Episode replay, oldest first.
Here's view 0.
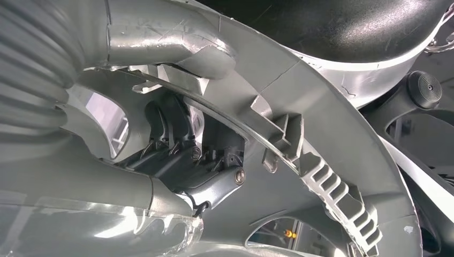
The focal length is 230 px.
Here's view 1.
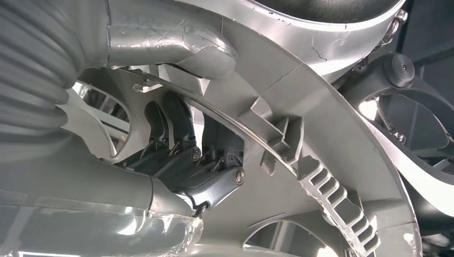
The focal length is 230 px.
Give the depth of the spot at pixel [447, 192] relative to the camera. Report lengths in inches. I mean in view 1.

7.2

